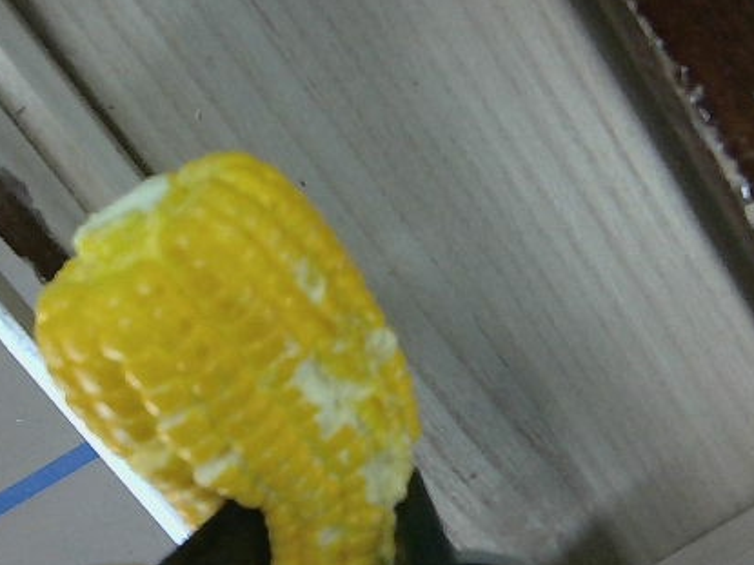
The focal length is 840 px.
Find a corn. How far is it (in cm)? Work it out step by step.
Location: (215, 337)
Edge pixels: (109, 207), (394, 547)
Span in the image = sqrt((394 - 109)**2 + (547 - 207)**2) = 444 px
Real span ~ 7.0 cm
Depth = focal length * real span / span in the image = 840 * 7.0 / 444 = 13.2 cm
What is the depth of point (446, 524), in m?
0.28
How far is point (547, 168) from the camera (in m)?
0.25
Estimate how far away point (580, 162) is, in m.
0.25
